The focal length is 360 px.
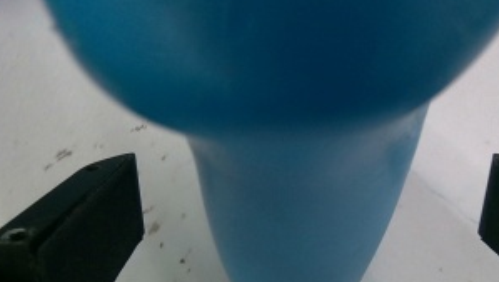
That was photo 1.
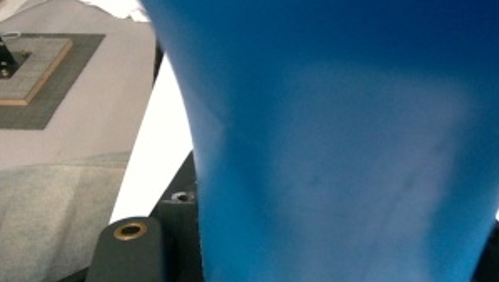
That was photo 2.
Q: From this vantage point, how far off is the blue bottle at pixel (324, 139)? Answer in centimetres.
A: 4.8 cm
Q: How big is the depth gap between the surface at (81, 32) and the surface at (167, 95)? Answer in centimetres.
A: 150.6 cm
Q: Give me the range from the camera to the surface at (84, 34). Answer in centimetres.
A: 177.7 cm
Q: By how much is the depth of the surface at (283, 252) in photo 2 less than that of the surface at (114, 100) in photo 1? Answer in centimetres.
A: 16.5 cm
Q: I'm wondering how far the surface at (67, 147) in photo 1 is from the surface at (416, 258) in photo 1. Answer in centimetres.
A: 19.2 cm
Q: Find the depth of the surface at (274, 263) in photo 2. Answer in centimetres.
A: 6.4 cm
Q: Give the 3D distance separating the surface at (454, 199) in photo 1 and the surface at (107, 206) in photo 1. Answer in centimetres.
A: 15.4 cm
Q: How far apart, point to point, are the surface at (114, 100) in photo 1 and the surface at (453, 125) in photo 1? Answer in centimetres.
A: 19.6 cm
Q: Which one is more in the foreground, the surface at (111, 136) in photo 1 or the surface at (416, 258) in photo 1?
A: the surface at (416, 258) in photo 1
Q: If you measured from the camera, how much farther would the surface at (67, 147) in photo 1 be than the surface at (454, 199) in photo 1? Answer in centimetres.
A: 4.8 cm
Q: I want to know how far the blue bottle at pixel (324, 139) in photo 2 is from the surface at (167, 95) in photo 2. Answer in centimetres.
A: 25.4 cm
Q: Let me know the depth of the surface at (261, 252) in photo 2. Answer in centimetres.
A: 6.4 cm
